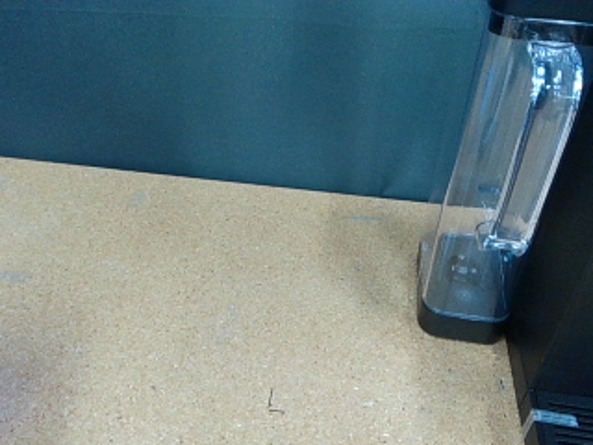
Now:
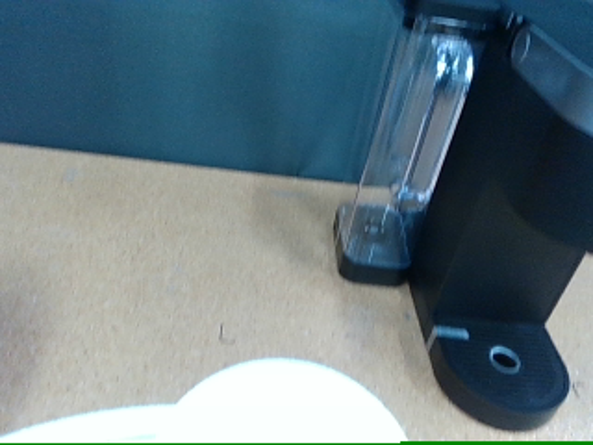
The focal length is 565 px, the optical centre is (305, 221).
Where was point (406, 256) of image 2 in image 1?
[503, 306]
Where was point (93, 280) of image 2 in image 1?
[141, 327]
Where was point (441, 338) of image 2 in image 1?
[541, 424]
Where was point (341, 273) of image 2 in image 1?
[421, 324]
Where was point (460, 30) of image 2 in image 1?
[566, 34]
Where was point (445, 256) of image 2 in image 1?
[550, 323]
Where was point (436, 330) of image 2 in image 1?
[534, 415]
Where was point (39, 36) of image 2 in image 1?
[102, 53]
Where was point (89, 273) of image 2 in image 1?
[138, 318]
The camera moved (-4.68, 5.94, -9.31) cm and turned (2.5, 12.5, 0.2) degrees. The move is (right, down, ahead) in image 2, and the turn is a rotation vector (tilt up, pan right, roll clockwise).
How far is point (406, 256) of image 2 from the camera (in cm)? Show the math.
Match in image 1: (503, 306)
Lens distortion: small
With the camera's turn undone = (503, 306) rotated by (-2.5, -12.5, -0.2) degrees = (374, 326)
Shift in y = 326 - 256 = 70 px
Pixels from centre = 326 - 221 = 105 px
Depth = (focal length * move down - pixels from centre * move ahead) / shift = (565 * 5.94 - 105 * (-9.31)) / 70 = (3356.1 - (-977.55)) / 70 = 4333.65 / 70 = 61.9 cm
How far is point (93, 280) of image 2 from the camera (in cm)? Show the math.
Match in image 1: (141, 327)
Lens distortion: small
With the camera's turn undone = (141, 327) rotated by (-2.5, -12.5, -0.2) degrees = (-6, 365)
Shift in x = -6 - 93 = -99 px
Pixels from centre = -6 - 305 = -311 px
Depth = (focal length * move right - pixels from centre * move ahead) / shift = (565 * (-4.68) - (-311) * (-9.31)) / (-99) = (-2644.2 - 2895.41) / (-99) = -5539.61 / (-99) = 56.0 cm
